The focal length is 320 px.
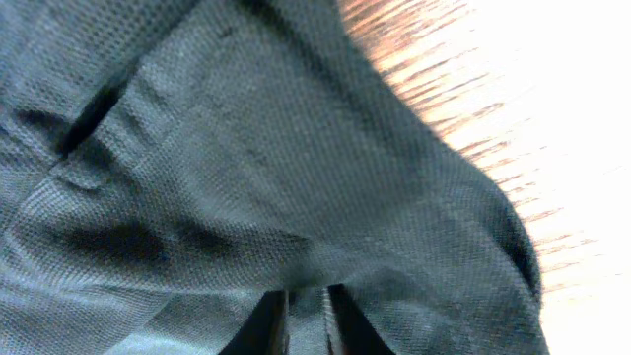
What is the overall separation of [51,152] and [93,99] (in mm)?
19

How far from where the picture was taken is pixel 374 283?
0.090 metres

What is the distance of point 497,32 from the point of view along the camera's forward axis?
0.173 ft

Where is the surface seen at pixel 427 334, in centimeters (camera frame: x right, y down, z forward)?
(3.5, 4.9, 9.7)

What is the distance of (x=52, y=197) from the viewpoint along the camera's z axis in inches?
3.14

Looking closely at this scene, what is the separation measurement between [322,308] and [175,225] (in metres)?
0.047

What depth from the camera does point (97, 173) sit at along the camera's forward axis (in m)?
0.077

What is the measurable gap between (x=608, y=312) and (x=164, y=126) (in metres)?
0.125

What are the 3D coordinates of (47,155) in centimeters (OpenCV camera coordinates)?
(-6.4, -0.5, 7.6)

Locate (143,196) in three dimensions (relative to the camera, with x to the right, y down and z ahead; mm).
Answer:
(-43, 5, 81)

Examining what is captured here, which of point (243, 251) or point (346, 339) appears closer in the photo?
point (346, 339)

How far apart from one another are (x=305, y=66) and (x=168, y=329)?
9.4cm

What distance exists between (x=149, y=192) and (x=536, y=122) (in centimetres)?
8.7

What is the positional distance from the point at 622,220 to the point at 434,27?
62 mm

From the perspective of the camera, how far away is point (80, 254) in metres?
0.085

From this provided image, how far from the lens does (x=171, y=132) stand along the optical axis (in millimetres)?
73

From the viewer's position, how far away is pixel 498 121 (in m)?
0.061

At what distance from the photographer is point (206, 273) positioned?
0.086 meters

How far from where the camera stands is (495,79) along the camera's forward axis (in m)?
0.057

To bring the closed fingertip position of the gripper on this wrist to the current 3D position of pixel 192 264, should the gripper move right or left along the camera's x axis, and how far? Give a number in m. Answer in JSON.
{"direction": "left", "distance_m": 0.032}

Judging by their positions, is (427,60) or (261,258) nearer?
(427,60)

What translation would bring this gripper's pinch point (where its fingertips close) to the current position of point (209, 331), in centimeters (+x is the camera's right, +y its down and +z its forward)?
(-3.3, 1.5, 0.7)

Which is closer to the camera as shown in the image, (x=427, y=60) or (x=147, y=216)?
(x=427, y=60)

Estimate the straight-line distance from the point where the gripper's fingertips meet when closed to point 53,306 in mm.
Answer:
78
